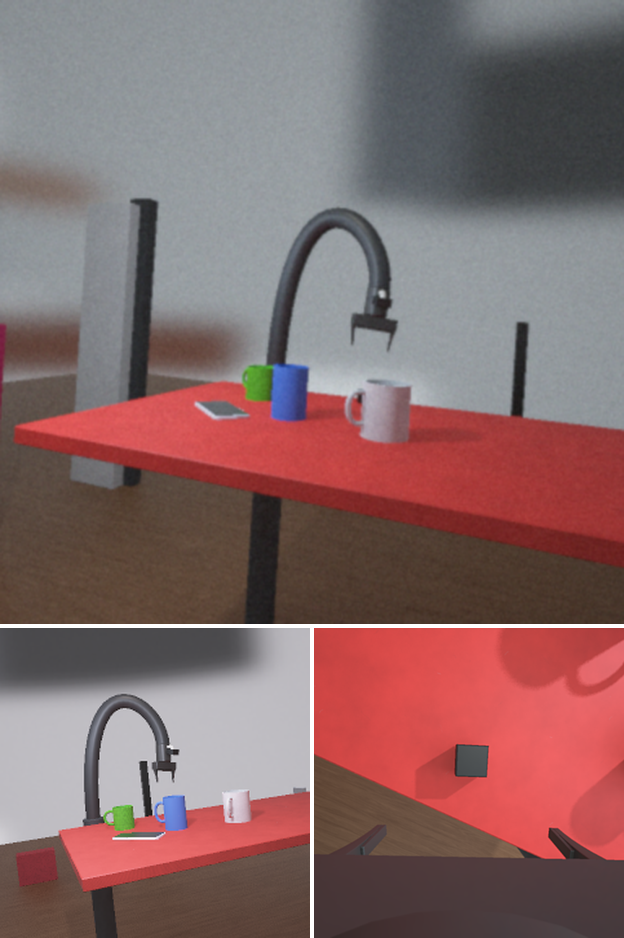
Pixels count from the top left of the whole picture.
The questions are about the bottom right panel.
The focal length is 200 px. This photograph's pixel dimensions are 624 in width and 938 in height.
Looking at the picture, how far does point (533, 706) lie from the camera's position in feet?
0.814

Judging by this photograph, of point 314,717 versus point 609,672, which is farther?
point 609,672

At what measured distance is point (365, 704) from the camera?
227mm

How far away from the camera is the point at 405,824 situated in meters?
1.006

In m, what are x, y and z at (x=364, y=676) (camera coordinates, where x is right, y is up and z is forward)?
(-0.117, 0.120, 0.222)

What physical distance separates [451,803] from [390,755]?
0.311 feet

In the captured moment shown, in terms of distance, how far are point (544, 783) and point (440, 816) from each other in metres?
0.812

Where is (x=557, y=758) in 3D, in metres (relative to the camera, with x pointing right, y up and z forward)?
(0.115, 0.031, 0.262)

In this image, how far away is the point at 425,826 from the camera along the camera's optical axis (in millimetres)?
1018

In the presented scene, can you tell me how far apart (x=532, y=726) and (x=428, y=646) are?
154mm

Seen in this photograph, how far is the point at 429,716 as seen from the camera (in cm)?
23.6

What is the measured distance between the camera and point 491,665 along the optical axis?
9.27 inches

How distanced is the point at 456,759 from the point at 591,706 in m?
0.189

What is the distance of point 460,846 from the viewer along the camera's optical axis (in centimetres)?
105.6

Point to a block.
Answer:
(471,760)

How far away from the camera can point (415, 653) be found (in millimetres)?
225
